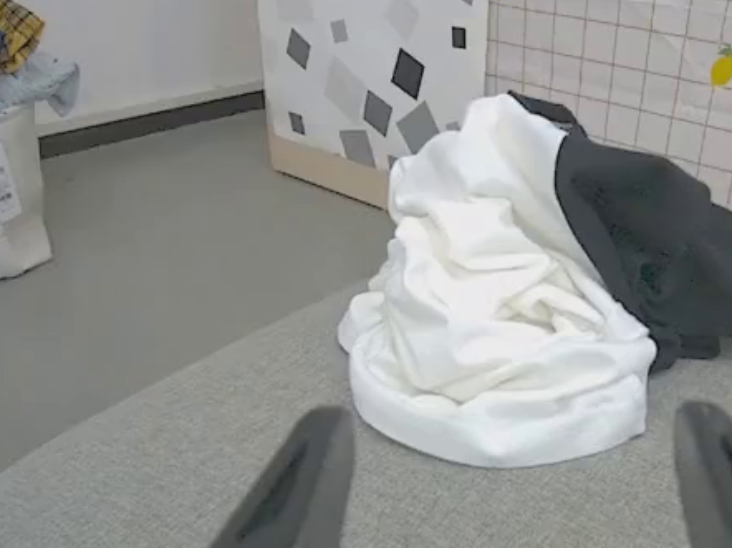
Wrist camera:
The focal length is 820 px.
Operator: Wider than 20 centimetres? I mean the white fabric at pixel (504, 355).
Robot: no
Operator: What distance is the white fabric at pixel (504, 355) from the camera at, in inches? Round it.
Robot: roughly 13 inches
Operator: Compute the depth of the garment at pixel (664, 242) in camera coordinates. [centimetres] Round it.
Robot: roughly 38 centimetres
